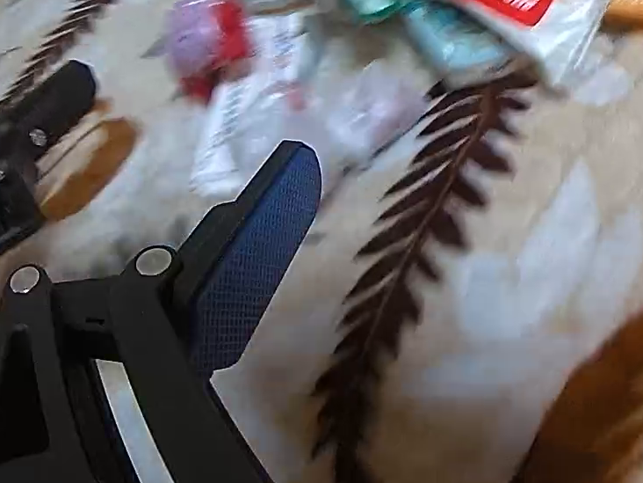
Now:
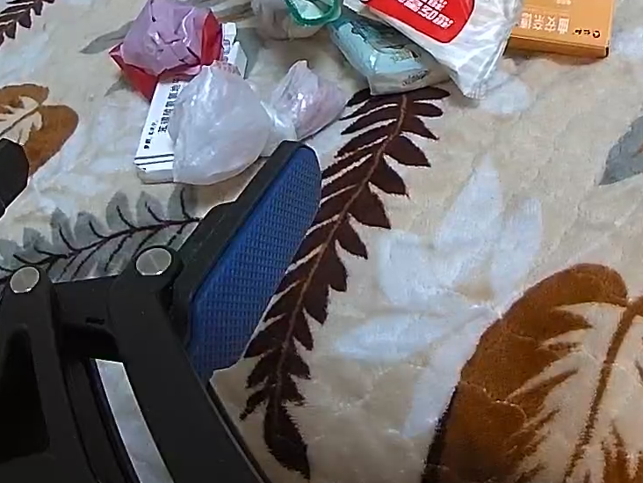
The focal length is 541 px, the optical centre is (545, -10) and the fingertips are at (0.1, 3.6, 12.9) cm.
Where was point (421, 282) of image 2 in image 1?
[503, 314]
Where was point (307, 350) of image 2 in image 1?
[377, 389]
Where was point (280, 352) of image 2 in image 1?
[349, 392]
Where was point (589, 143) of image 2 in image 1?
out of view
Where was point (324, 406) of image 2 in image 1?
[395, 450]
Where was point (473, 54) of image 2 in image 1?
[561, 38]
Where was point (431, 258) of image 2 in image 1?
[515, 285]
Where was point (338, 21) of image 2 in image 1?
[408, 7]
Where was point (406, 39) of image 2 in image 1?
[483, 25]
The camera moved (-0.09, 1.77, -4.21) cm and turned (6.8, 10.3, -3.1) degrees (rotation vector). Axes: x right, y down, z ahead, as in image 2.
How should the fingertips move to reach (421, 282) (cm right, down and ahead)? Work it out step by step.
Same point in image 1: (503, 314)
Lens distortion: large, but it mostly cancels out here
With the camera's turn undone = (503, 314) rotated by (-6.8, -10.3, 3.1) degrees = (373, 417)
Disparity in y = 417 - 282 = 135 px
Pixels from centre = 417 - (-10) = 427 px
Depth = (focal length · move down - pixels from centre · move ahead) / disparity = (541 · 1.77 - 427 · (-4.21)) / 135 = (957.57 - (-1797.67)) / 135 = 2755.24 / 135 = 20.4 cm
Right of the camera ≈ -5.3 cm
Down from the camera ≈ 12.5 cm
From the fingertips = (right, down, depth) - fingertips = (-5.3, 12.5, 20.4) - (0.1, 3.6, 12.9) = (-5.4, 8.9, 7.5) cm
Between the fingers? no
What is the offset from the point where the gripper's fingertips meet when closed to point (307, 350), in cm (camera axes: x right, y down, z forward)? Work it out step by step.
Same point in image 1: (377, 389)
Lens distortion: too large to triangulate
Estimated depth ≈ 16.2 cm
Right of the camera ≈ -9.3 cm
Down from the camera ≈ 14.1 cm
From the fingertips = (right, down, depth) - fingertips = (-9.3, 14.1, 16.2) - (0.1, 3.6, 12.9) = (-9.4, 10.5, 3.3) cm
Between the fingers? no
